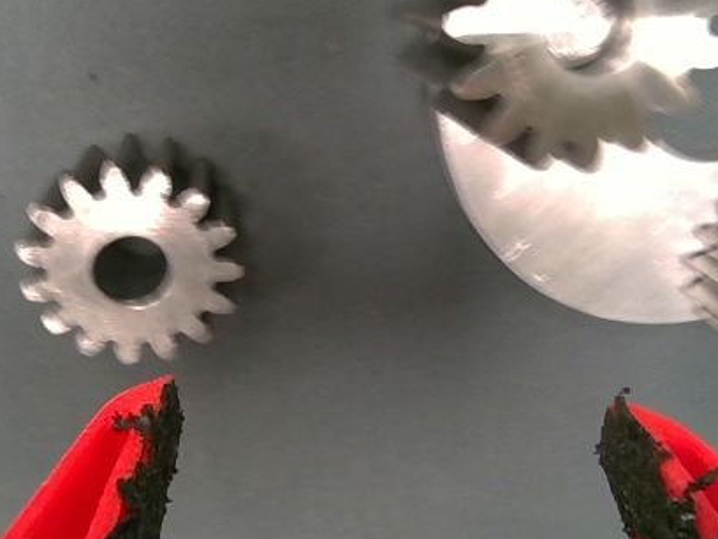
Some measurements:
Tell me which of the surface at (48, 430) and the surface at (139, 103) sits nearer to the lens. Tell me briefly. It's the surface at (139, 103).
By how much does the camera's distance to the surface at (467, 344) exceed its distance to the surface at (629, 120) in centimetres? Tell me briefly. It's 6.6 centimeters deeper.
Is the plate at (544, 235) located more distant from the camera compared to the surface at (326, 2)? (Y/N) Y
